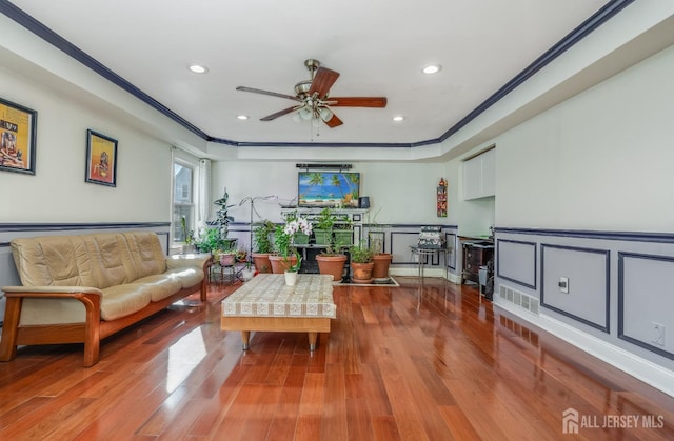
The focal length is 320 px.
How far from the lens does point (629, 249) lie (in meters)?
2.42

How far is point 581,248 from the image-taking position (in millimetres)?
2891

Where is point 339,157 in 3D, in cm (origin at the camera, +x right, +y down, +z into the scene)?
(5, -123, 621)

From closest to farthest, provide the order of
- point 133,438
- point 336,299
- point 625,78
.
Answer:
point 133,438 → point 625,78 → point 336,299

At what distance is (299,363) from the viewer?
8.14 feet

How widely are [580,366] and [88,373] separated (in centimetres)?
366

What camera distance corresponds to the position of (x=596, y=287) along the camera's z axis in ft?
8.96

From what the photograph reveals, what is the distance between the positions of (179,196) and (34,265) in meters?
3.23

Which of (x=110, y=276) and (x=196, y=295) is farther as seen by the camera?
(x=196, y=295)

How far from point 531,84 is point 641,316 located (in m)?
2.20

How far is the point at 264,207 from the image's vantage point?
6594 mm

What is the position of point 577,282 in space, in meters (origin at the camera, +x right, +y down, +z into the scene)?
(2.22, 0.57, 2.95)

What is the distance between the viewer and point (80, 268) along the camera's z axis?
2941mm

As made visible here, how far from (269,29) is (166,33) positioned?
2.72 feet

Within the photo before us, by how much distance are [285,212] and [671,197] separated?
5.39 meters

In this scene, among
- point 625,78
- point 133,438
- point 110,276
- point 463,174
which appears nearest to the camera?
point 133,438

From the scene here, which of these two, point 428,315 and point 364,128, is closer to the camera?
point 428,315

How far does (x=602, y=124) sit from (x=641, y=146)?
17.1 inches

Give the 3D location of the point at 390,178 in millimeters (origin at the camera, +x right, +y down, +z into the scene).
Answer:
(1089, -863, 6555)

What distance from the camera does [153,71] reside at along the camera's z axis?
3.19m

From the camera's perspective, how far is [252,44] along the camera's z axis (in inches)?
106

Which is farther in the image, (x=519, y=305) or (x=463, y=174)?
(x=463, y=174)

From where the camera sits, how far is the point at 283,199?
21.5ft
